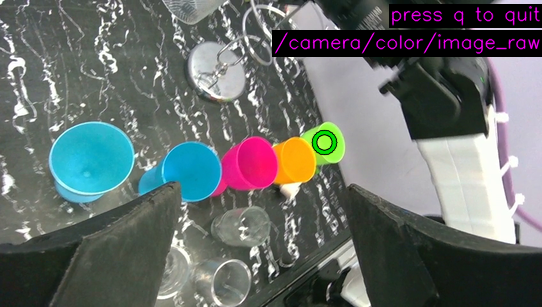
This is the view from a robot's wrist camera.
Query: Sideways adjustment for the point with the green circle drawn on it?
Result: 120 mm right
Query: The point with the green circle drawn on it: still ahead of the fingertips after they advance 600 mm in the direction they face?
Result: No
